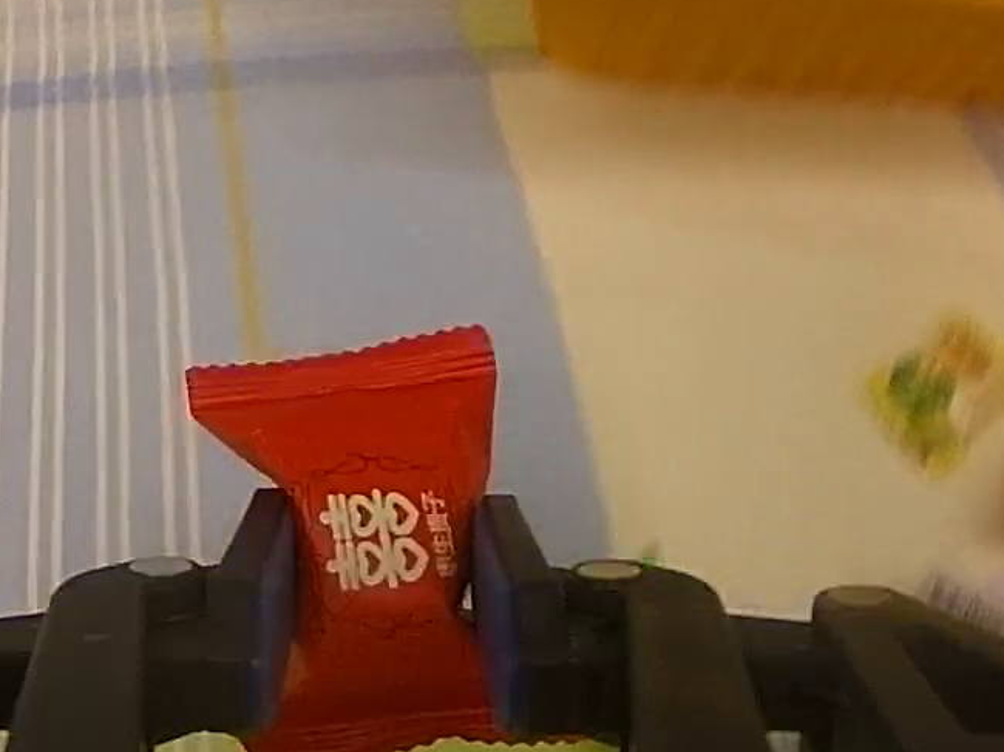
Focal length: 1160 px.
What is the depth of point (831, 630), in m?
0.088
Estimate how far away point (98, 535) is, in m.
0.232
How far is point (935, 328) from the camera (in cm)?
27.9
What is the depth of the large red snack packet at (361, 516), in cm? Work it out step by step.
Real size ≈ 5.5 cm
Opposite edges: (337, 355), (396, 750)
Size in the image = sqrt((396 - 337)^2 + (750 - 355)^2) = 399 px
Distance from the camera = focal length * real size / size in the image = 1160 * 5.5 / 399 = 16.0 cm
